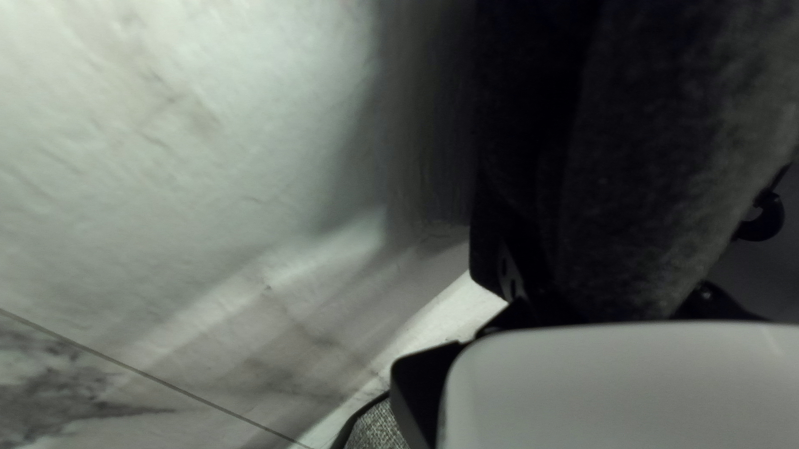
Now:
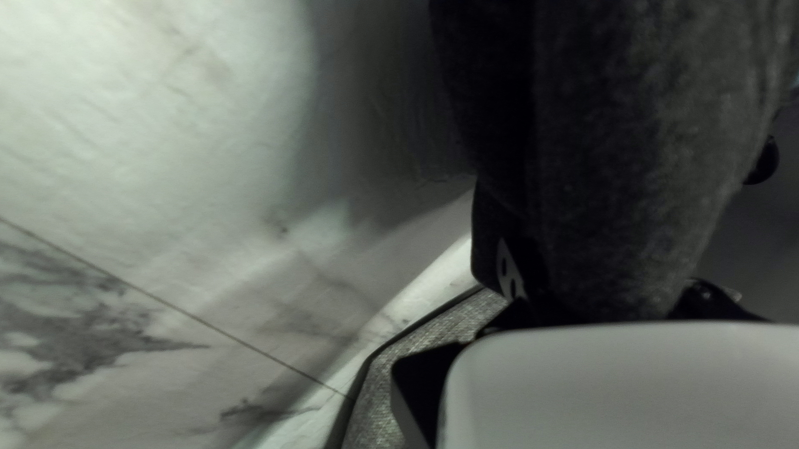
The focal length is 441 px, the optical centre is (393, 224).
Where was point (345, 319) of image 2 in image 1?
[329, 377]
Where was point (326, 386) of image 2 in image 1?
[304, 445]
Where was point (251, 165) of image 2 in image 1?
[235, 220]
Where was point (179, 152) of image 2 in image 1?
[153, 207]
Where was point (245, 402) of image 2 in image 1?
out of view
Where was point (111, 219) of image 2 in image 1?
[67, 278]
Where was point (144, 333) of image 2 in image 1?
[98, 399]
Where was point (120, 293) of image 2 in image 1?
[72, 357]
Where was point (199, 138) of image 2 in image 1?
[177, 192]
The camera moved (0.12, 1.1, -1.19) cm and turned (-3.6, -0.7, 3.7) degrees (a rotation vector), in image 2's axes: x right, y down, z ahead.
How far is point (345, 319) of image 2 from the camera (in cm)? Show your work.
Match in image 1: (329, 377)
Lens distortion: small
Without the rotation = (329, 377) rotated by (3.6, 0.7, -3.7) degrees = (345, 350)
Parallax in y = 350 - 319 = 31 px
Pixels from centre = 350 - 224 = 126 px
Depth = (focal length · move down - pixels from centre · move ahead) / parallax = (441 · 1.1 - 126 · (-1.19)) / 31 = (485.1 - (-149.94)) / 31 = 635.04 / 31 = 20.5 cm
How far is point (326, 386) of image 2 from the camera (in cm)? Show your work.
Match in image 1: (304, 445)
Lens distortion: small
Without the rotation = (304, 445) rotated by (3.6, 0.7, -3.7) degrees = (325, 416)
Parallax in y = 416 - 386 = 30 px
Pixels from centre = 416 - 224 = 192 px
Depth = (focal length · move down - pixels from centre · move ahead) / parallax = (441 · 1.1 - 192 · (-1.19)) / 30 = (485.1 - (-228.48)) / 30 = 713.58 / 30 = 23.8 cm
